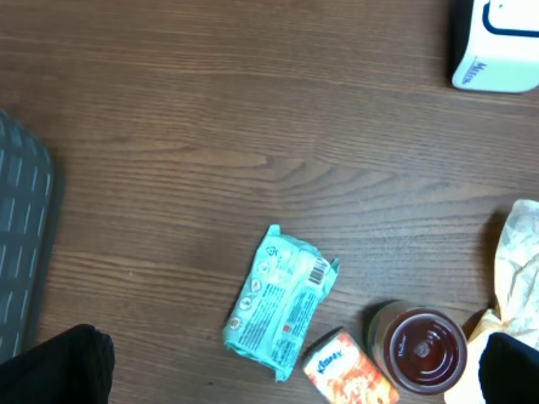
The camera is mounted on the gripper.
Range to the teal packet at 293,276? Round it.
37 cm.
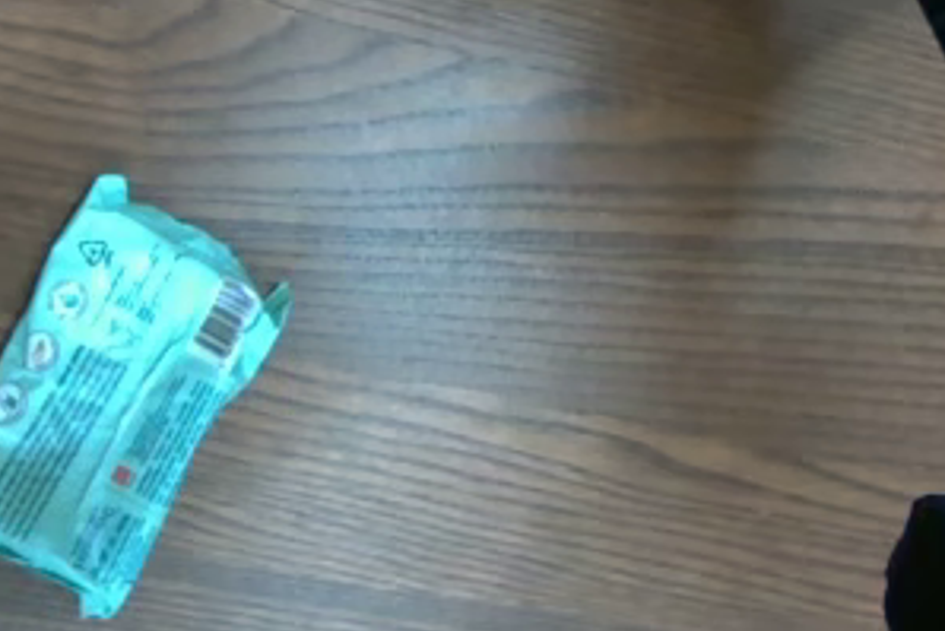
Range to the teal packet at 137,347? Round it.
33 cm.
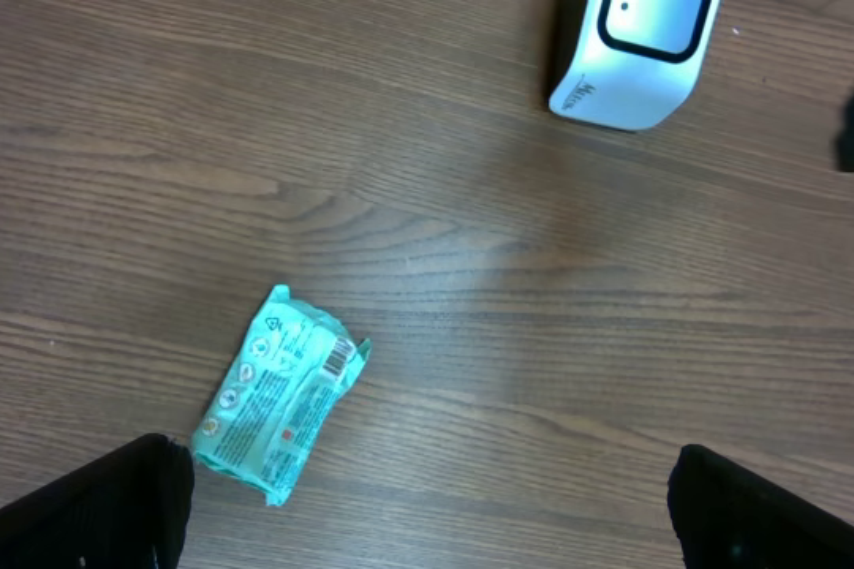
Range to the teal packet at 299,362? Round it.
33 cm.
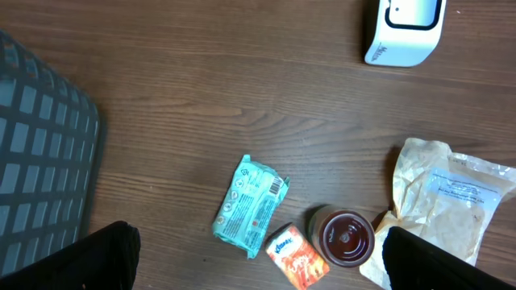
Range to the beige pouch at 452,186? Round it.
33 cm.
